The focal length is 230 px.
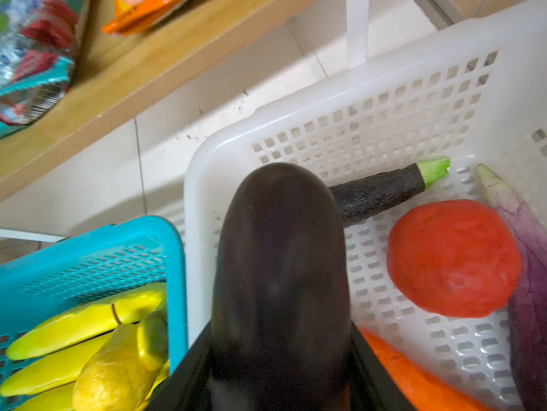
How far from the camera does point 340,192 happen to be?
0.19 m

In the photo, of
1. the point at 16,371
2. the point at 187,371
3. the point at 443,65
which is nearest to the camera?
the point at 187,371

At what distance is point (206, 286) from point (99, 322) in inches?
6.65

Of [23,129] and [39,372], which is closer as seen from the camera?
[23,129]

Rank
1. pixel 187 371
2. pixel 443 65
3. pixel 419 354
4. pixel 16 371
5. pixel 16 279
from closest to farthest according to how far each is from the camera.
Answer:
pixel 187 371 → pixel 443 65 → pixel 419 354 → pixel 16 279 → pixel 16 371

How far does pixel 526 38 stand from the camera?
0.392 ft

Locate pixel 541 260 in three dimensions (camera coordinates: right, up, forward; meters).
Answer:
(0.166, -0.032, 0.137)

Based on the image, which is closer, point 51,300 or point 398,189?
point 398,189

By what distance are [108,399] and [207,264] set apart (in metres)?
0.13

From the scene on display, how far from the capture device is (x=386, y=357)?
0.16 metres

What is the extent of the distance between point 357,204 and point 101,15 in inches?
8.41

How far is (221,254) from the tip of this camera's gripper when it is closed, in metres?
0.04

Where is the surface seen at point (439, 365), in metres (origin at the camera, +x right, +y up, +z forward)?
(0.125, -0.113, 0.172)

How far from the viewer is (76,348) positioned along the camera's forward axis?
0.23 meters

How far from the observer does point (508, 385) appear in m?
0.16

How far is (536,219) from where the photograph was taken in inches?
5.85

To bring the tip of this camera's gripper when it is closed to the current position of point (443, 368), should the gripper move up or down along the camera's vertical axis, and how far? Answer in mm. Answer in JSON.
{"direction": "down", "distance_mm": 66}

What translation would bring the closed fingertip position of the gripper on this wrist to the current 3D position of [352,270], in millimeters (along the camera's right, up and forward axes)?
(69, -5, 108)

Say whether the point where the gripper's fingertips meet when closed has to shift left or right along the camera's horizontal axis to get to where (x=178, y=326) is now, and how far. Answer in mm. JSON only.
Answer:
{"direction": "left", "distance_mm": 59}

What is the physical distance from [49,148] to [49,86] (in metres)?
0.03

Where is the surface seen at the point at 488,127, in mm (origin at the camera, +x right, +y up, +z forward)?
(166, 56, 171)

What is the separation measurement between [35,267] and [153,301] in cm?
9.8

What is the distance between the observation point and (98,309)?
23.6 centimetres

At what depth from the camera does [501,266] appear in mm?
123

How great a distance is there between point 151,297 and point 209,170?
148 mm

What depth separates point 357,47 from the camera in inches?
5.16

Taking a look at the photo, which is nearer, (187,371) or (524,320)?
(187,371)
